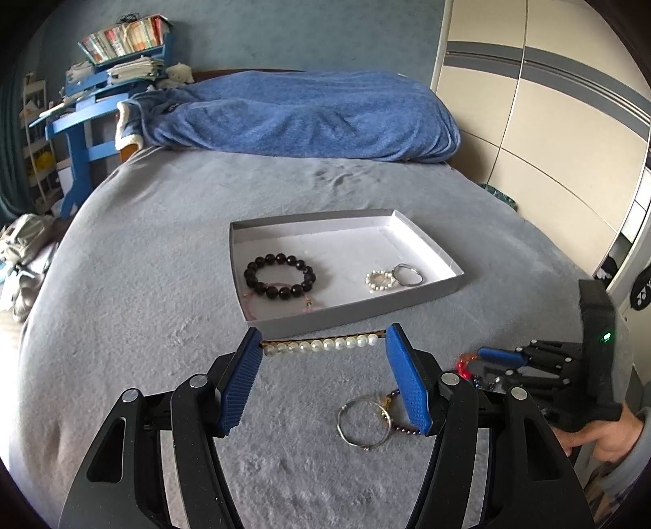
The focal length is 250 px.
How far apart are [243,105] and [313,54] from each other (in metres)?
0.93

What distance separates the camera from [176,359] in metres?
0.20

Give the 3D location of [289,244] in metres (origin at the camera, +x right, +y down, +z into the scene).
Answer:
(-0.054, -0.036, 0.374)

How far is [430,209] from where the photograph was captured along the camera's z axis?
1.862 feet

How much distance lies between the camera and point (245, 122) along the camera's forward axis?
0.75 meters

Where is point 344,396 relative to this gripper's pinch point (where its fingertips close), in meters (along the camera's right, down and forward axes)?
(0.017, 0.082, 0.077)

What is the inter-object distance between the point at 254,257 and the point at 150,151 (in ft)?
2.17

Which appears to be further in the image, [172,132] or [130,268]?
[172,132]

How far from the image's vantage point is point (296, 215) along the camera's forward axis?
1.247ft

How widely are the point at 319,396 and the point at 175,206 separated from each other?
1.431 feet

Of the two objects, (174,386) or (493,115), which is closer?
(174,386)

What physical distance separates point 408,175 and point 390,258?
53.8 centimetres

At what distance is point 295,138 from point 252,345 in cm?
85.6

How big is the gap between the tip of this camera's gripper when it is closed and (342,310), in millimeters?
120

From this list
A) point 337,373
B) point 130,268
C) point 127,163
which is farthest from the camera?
point 127,163

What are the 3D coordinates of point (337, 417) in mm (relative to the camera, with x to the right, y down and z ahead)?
(10, 130, 192)

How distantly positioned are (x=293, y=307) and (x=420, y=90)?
115.2cm

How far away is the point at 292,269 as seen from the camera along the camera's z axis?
332 mm

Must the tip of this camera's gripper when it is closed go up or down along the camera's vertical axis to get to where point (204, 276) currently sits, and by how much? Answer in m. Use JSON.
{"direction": "up", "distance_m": 0.024}

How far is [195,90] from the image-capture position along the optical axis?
813 millimetres

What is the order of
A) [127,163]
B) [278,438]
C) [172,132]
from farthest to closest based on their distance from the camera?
[172,132]
[127,163]
[278,438]

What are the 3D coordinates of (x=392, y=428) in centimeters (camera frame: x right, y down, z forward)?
(5.9, 14.2, 18.6)

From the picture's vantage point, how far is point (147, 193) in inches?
17.70

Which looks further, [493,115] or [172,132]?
[493,115]

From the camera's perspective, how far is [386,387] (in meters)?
0.22

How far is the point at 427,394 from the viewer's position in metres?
0.07

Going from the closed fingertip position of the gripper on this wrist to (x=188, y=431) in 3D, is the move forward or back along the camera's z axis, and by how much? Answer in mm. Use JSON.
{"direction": "back", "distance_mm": 81}
